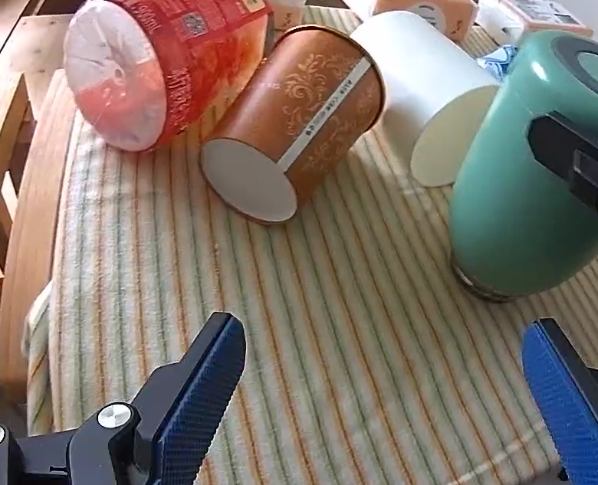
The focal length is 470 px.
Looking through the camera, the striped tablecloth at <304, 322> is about 19.9 centimeters away.
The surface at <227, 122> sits 19.6 centimeters from the camera.
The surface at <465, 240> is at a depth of 20.0 centimeters.
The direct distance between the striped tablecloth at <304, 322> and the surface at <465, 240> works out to 7.9 centimeters.
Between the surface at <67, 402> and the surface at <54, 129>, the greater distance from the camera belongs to the surface at <54, 129>.
